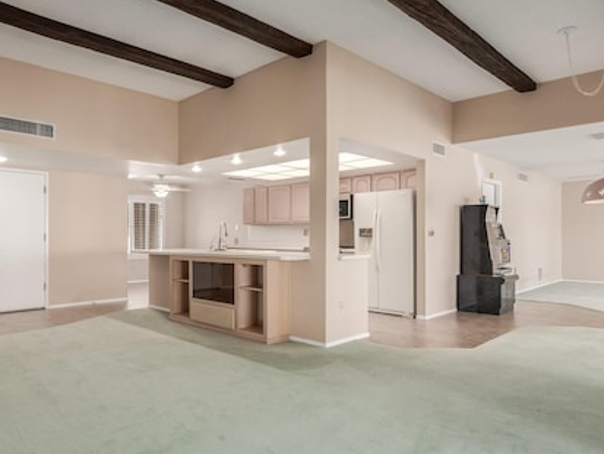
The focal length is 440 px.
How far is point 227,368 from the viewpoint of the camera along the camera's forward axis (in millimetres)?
3611

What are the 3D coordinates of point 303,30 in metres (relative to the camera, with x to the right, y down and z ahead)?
(0.00, -1.89, 4.31)

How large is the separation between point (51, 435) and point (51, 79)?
4385 mm

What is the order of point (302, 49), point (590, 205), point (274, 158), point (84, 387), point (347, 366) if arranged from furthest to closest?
point (590, 205) > point (274, 158) > point (302, 49) > point (347, 366) > point (84, 387)

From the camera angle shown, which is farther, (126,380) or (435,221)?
(435,221)

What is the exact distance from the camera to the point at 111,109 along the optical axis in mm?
5676

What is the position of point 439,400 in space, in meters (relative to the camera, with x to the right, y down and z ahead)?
(0.92, 1.17, 3.06)

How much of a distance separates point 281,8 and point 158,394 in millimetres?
3299

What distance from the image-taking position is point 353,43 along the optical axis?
4.64 meters

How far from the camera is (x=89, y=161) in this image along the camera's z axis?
5932mm

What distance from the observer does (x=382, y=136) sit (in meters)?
5.29

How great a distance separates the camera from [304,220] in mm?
7932

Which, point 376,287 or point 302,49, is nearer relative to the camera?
point 302,49

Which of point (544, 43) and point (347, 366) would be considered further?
point (544, 43)

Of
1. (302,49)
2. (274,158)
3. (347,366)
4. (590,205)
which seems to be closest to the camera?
(347,366)

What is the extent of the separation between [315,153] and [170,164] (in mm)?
2721

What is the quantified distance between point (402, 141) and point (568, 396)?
10.9 feet

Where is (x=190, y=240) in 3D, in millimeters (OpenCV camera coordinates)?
(-2769, 346, 10673)

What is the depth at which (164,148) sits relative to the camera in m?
6.31

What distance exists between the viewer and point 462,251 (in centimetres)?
696

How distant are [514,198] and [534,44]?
4.52 meters

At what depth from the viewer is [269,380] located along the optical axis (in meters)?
3.36

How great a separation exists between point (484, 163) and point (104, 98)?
6.05m
